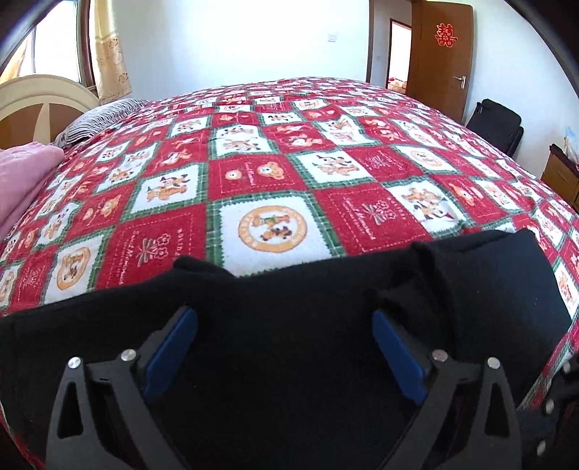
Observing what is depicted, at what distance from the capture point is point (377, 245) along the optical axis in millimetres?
159

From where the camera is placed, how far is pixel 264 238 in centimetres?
15.8

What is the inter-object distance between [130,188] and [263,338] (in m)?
0.247

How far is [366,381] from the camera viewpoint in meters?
0.085

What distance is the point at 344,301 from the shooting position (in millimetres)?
106

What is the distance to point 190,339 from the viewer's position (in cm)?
9.3

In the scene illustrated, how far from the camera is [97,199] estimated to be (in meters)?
0.214

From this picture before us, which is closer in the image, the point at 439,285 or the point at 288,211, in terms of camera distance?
the point at 439,285

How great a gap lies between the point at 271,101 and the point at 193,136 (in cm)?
30.7

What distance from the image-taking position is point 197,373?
0.294 ft

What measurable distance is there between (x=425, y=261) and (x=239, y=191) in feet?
0.538

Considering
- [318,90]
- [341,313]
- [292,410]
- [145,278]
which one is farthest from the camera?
[318,90]

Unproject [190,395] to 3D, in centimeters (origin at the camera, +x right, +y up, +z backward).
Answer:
(-4.4, -7.1, -8.2)

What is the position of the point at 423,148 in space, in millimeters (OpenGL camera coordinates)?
(245, 171, -302)

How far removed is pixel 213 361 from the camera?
0.093 meters

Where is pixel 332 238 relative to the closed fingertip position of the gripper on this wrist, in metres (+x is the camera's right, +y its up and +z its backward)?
(0.037, 0.041, -0.032)

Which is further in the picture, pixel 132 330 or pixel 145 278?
pixel 145 278

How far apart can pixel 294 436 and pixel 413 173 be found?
0.962 ft

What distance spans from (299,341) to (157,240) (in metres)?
0.133

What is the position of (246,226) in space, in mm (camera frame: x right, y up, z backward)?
(-27, 15, -166)

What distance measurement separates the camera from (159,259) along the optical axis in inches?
5.66

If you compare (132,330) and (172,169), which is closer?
(132,330)

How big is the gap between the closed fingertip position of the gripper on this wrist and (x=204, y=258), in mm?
61

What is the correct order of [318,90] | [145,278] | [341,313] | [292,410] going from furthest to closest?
[318,90] → [145,278] → [341,313] → [292,410]

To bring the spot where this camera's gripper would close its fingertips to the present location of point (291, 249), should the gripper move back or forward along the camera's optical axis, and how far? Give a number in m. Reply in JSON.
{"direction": "forward", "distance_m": 0.021}

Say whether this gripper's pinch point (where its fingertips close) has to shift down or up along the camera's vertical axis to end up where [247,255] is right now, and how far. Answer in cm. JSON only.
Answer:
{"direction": "up", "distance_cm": 2.9}

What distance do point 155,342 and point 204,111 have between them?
555mm
